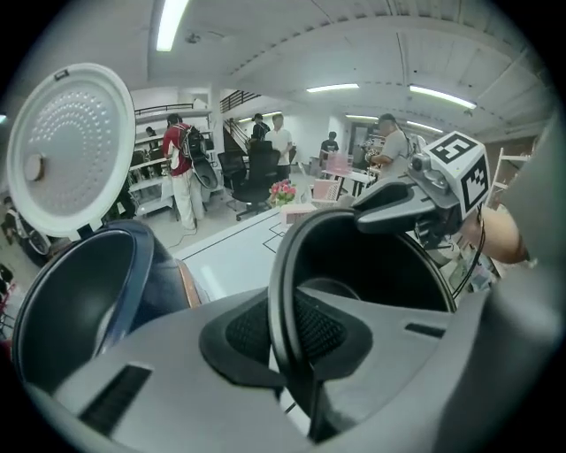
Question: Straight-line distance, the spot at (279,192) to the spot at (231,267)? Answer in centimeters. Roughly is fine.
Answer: 32 centimeters

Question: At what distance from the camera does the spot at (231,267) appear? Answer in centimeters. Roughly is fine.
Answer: 34 centimeters

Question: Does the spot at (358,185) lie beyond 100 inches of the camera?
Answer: No

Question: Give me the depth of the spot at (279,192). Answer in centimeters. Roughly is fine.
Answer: 51 centimeters

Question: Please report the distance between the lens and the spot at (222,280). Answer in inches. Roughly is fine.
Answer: 12 inches

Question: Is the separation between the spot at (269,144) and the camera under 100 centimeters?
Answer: No

